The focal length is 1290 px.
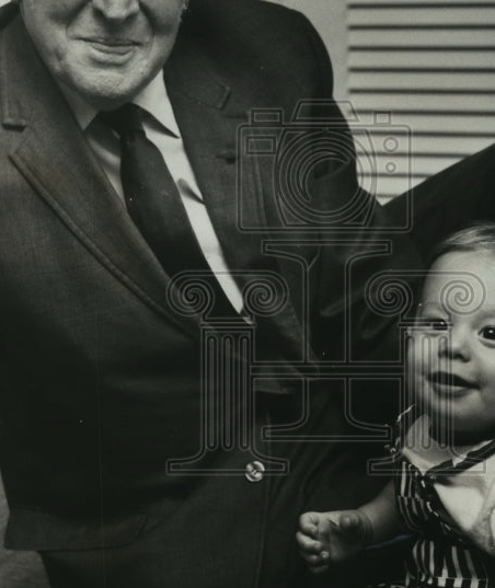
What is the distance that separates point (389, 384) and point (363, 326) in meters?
0.07

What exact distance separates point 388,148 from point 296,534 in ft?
1.54

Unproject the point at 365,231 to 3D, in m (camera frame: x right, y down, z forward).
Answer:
(0.14, -0.07, 1.50)

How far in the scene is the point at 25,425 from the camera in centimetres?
151

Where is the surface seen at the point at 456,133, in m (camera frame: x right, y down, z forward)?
(0.26, -0.20, 1.63)

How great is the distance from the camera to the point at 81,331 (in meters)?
1.45

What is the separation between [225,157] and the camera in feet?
4.80

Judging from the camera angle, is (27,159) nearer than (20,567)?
Yes

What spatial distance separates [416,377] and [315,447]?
213mm

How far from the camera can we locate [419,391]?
1339 mm

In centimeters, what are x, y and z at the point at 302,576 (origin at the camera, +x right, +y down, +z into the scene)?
(6, 33, 150)

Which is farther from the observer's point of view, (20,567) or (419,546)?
(20,567)

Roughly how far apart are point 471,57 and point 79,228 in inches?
21.4

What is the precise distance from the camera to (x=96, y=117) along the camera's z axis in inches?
56.6

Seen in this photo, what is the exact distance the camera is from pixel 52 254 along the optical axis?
4.69 ft

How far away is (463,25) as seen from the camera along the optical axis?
1.60 meters

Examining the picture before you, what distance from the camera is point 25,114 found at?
1424mm

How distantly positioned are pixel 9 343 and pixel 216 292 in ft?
0.80

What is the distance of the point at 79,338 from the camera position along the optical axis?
145cm

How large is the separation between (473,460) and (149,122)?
0.52 meters
